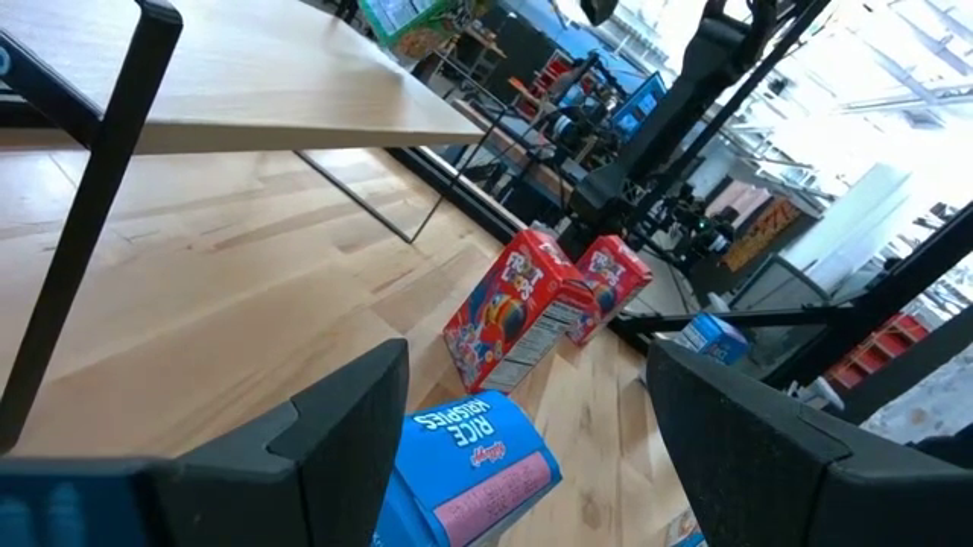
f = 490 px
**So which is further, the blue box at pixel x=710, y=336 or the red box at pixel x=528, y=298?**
the blue box

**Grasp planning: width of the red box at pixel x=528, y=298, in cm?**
8.0 cm

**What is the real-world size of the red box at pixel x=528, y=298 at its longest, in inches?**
5.0 in

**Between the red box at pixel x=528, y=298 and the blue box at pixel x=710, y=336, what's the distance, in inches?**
13.2 in

